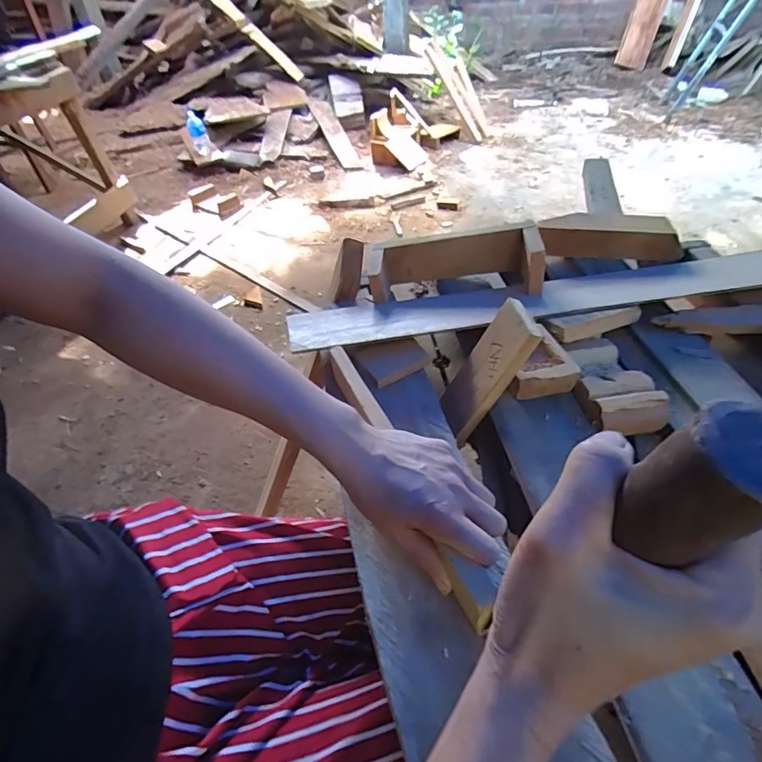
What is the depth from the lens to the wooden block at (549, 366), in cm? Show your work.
Edges: (546, 330), (516, 399)
Actual size parallel to the image plane ≈ 7.8 cm
Size in pixels = sqrt((546 - 516)^2 + (399 - 330)^2) = 75 px
Focal length ≈ 460 px
Depth = focal length * actual size / size in pixels = 460 * 7.8 / 75 = 47.8 cm
